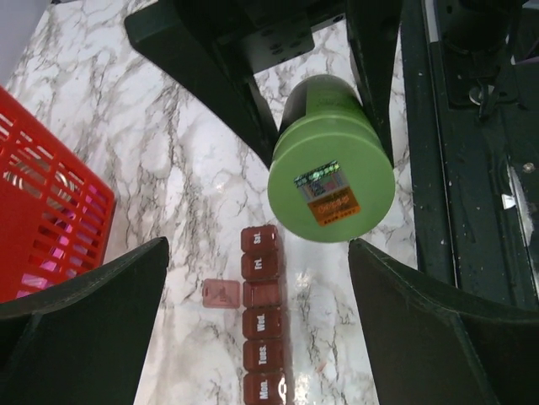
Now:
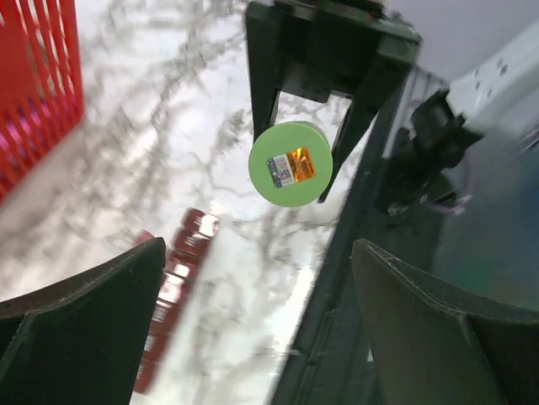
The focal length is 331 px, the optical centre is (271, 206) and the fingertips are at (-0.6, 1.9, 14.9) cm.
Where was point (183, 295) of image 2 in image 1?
[281, 323]
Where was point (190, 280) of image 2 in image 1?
[280, 303]
